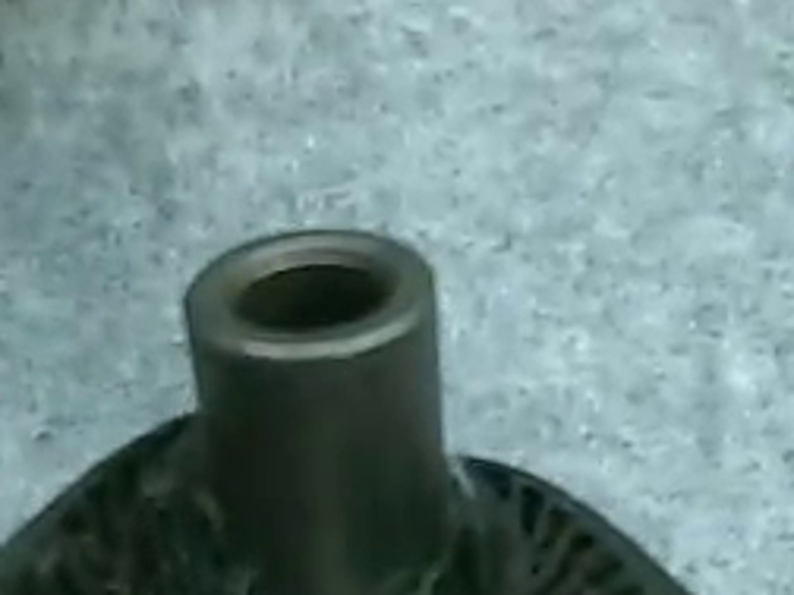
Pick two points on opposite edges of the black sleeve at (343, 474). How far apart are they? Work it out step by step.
Physical size ≈ 1.9 cm
Edge pixels: (208, 490), (449, 462)
Size in pixels = √((449 - 208)² + (490 - 462)²) = 243 px
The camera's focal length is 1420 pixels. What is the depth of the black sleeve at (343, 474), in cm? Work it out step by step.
Depth = focal length × physical size / size in pixels = 1420 × 1.9 / 243 = 11.1 cm
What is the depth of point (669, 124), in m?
0.173
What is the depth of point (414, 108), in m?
0.173
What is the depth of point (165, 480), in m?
0.115
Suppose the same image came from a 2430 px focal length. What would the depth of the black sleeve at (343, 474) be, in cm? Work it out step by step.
Depth = focal length × physical size / size in pixels = 2430 × 1.9 / 243 = 19.0 cm
